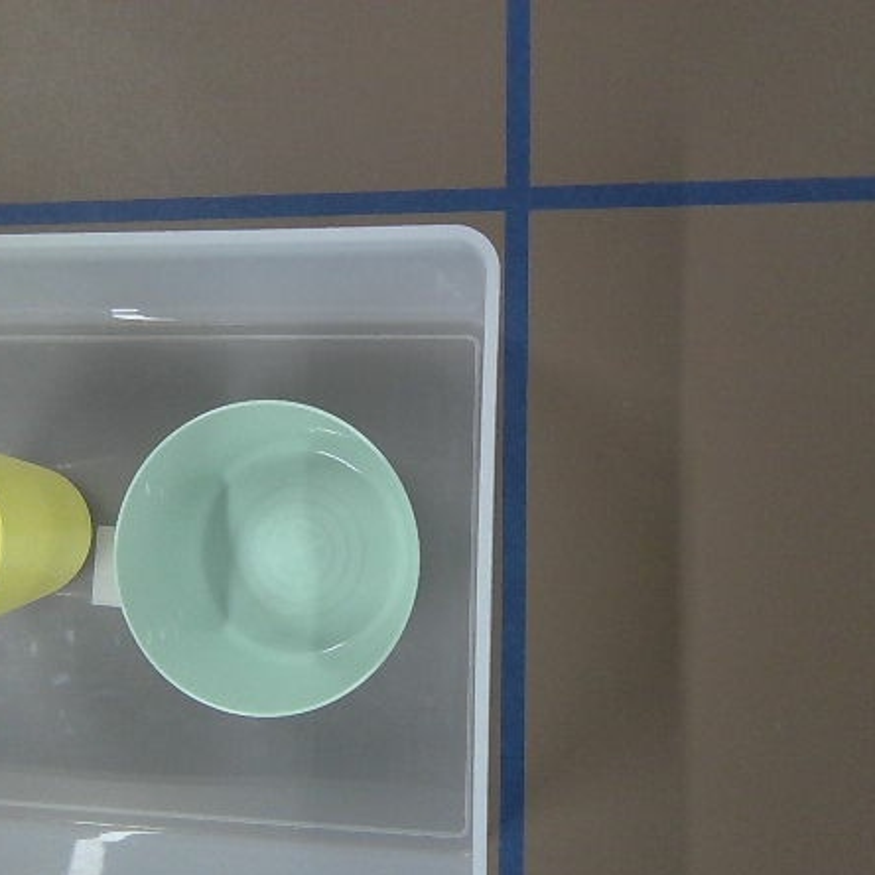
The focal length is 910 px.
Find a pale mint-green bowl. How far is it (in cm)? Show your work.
Location: (267, 533)
Endpoints: (267, 401), (267, 716)
Span in the image = 716 - 401 = 315 px
True span: about 12.2 cm
Depth = focal length * true span / span in the image = 910 * 12.2 / 315 = 35.2 cm
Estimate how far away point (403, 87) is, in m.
0.390
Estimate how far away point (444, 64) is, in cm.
38.8
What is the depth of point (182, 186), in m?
0.399
